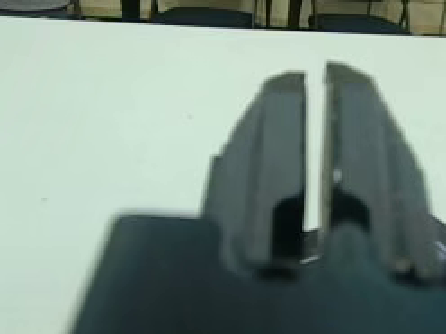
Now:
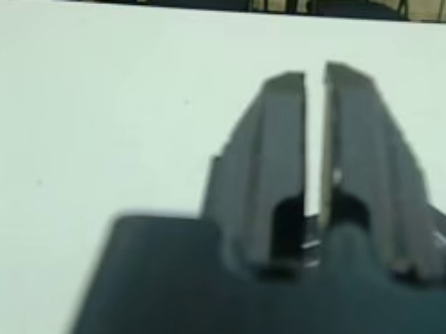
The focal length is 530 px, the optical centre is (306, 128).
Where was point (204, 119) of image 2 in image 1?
[205, 133]
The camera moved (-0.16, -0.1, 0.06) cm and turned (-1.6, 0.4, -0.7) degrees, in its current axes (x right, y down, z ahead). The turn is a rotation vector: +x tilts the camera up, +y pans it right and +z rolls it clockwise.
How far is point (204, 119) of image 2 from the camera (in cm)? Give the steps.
Same point in image 1: (205, 133)
Lens distortion: small
Corrected for the turn = (205, 133) rotated by (1.6, -0.4, 0.7) degrees = (201, 117)
Disparity in x = 201 - 204 = -3 px, too small to triangulate
Estimated depth: about 34.2 cm
